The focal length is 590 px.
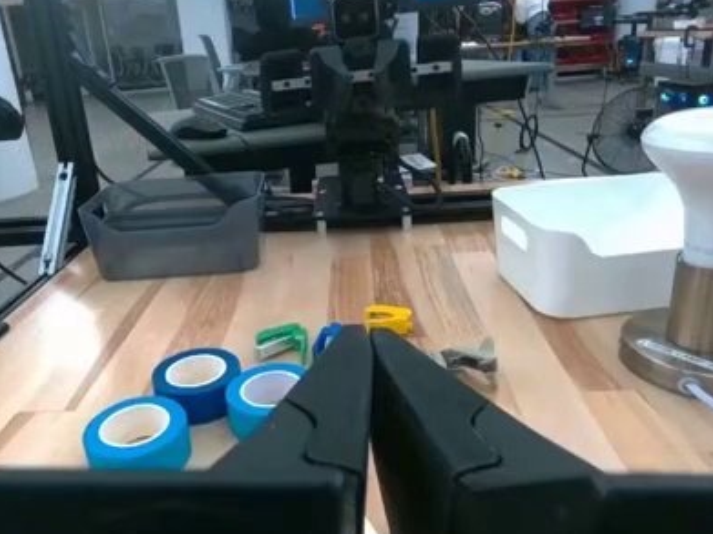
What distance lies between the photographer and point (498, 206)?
0.571 m

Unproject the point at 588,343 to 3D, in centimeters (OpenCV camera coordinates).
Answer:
(17.7, 5.9, 47.3)

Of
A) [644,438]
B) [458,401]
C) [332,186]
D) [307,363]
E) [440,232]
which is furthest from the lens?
[332,186]

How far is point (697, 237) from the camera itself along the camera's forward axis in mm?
402

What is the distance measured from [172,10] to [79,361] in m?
4.232

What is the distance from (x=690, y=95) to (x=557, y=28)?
1.108 meters

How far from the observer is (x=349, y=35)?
1.880ft

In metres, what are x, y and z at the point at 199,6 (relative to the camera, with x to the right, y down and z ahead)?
(-1.130, -1.874, 4.127)

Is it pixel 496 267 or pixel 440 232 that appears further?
pixel 440 232

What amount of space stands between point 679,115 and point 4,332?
0.573 metres

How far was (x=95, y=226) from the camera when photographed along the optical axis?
61.2cm

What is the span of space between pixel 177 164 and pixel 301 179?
35.4 cm

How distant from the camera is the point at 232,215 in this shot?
0.617m

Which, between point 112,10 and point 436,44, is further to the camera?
point 112,10

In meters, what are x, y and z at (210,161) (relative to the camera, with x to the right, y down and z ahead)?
(-0.253, -0.183, 1.005)

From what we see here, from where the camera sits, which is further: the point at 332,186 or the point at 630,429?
the point at 332,186

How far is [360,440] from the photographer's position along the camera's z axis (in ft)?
0.215

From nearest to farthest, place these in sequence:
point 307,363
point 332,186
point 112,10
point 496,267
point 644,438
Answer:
point 644,438, point 307,363, point 496,267, point 332,186, point 112,10

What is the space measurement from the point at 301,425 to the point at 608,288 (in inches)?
18.98

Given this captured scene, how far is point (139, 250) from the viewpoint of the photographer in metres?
0.623

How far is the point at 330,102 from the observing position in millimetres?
552

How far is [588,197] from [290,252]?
32.2 cm

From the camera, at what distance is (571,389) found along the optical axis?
41.7cm
